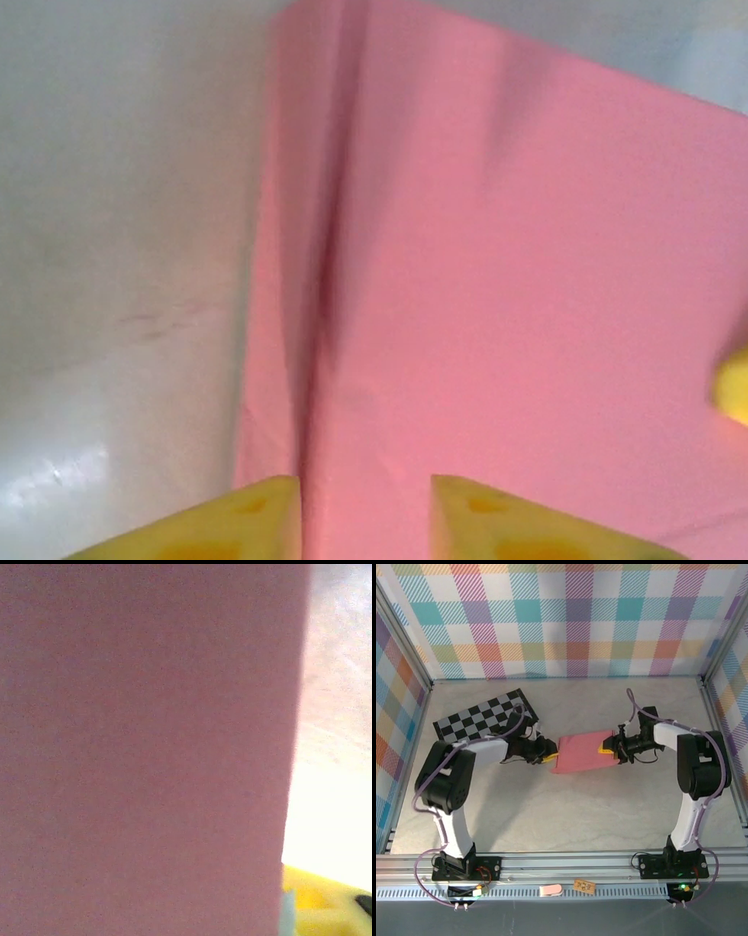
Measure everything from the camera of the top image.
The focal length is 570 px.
What's the range from the camera to the paper box at pixel (529,264)?
Answer: 0.146 m
What distance separates the surface at (293,379) from the camera?
Answer: 0.118 m
Has the surface at (515,505) got more than 0.04 m of space between it and the camera?
Answer: yes
Which is nearest the camera out of the surface at (722,138) and the surface at (527,411)?
Answer: the surface at (527,411)
Ranking the surface at (715,144) and the surface at (422,112) by distance from the camera, which comes out farther?
Answer: the surface at (715,144)
what is distance of the surface at (458,27) to the camera
Answer: 0.124 m
